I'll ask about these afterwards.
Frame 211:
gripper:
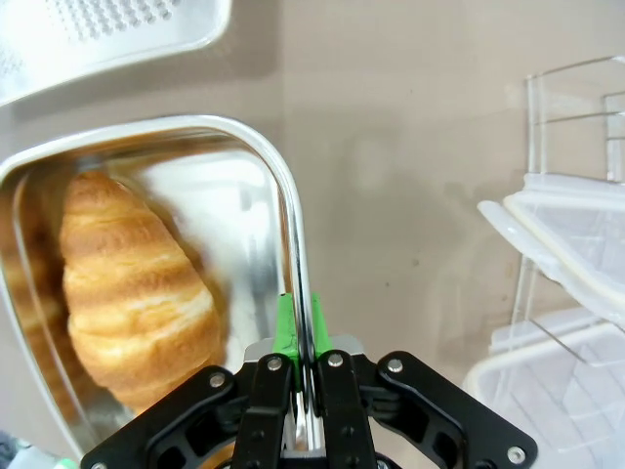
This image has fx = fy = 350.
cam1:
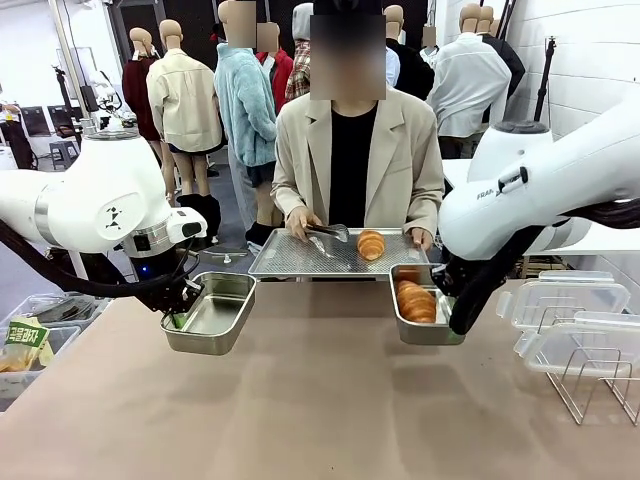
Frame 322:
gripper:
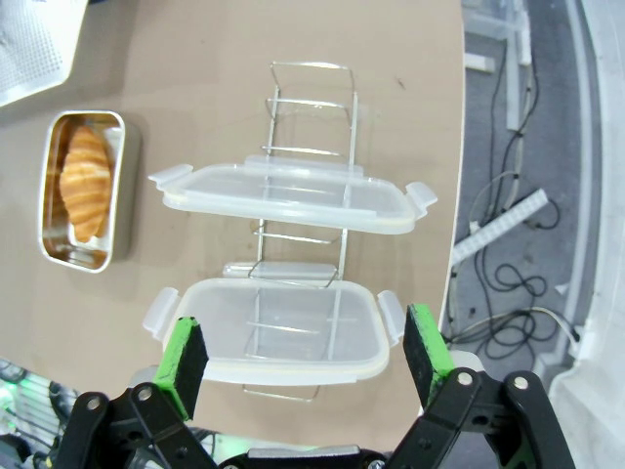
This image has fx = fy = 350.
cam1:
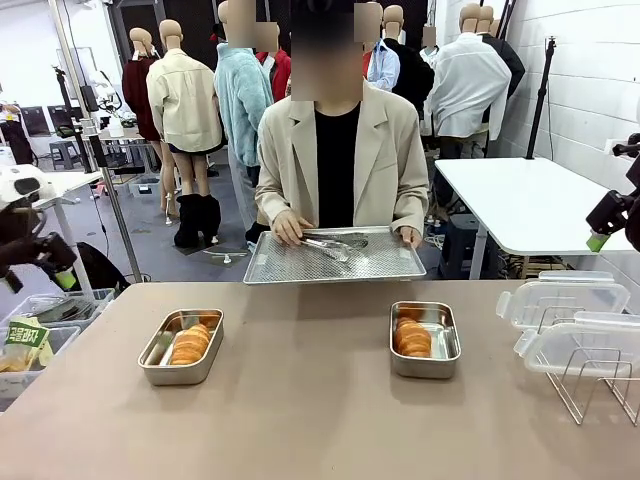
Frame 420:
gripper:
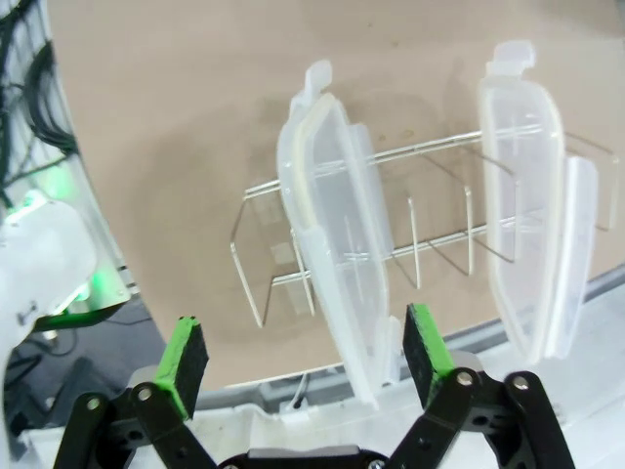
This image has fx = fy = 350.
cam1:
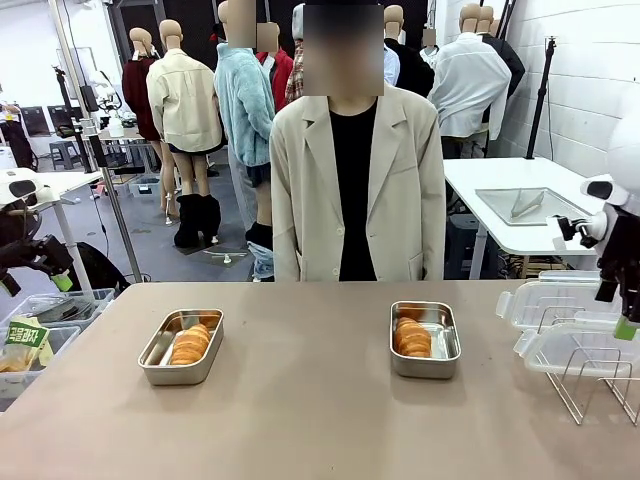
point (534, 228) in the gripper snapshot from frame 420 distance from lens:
183 mm
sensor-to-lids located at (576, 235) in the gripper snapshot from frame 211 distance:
237 mm
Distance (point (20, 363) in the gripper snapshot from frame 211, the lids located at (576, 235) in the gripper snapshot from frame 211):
613 mm
